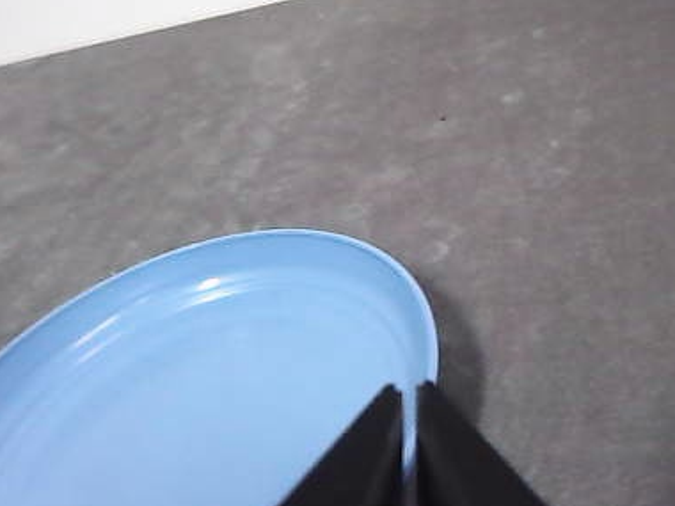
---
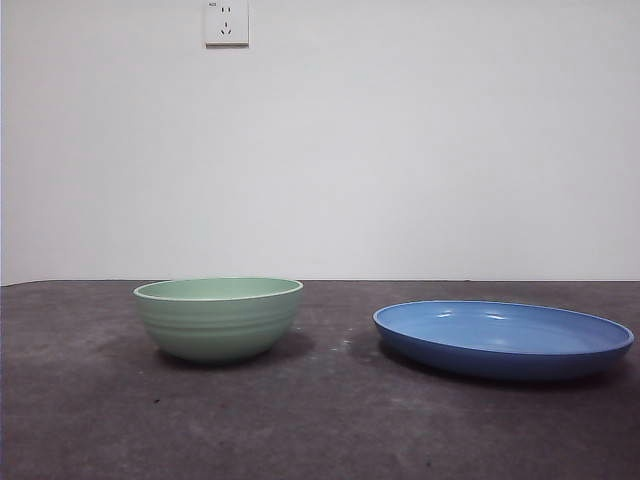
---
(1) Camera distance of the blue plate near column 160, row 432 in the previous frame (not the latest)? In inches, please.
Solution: ~12.5 in
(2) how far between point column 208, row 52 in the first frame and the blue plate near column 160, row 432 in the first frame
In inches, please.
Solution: ~16.9 in
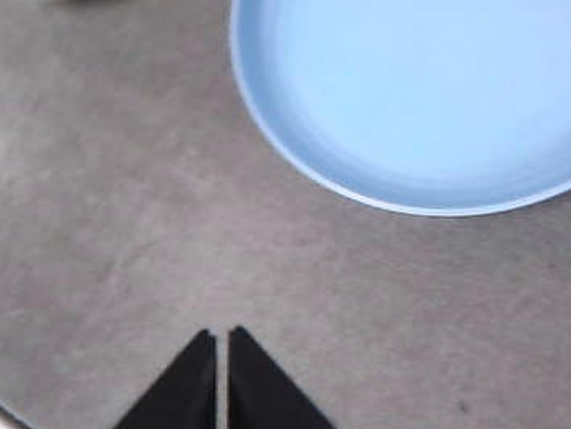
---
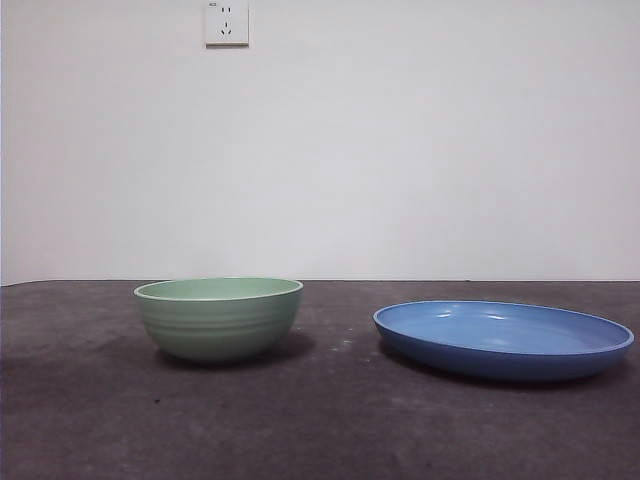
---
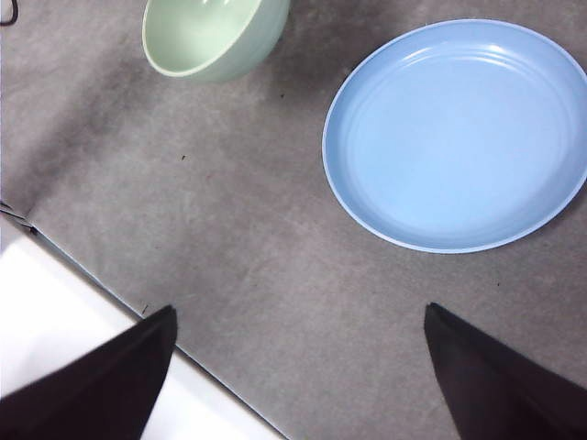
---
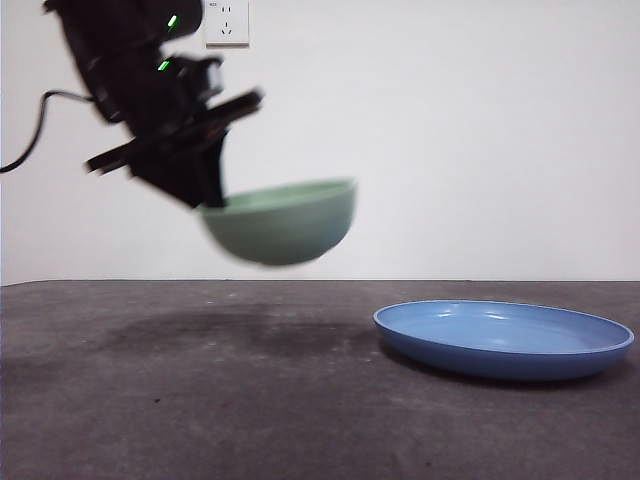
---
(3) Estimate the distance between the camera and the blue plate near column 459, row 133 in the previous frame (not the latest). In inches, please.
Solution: ~13.3 in
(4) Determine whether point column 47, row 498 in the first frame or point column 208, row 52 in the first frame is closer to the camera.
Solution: Point column 47, row 498 in the first frame
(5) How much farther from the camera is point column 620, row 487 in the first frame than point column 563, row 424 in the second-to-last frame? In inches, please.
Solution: 6.6 in
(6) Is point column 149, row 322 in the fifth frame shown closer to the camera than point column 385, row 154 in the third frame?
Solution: Yes
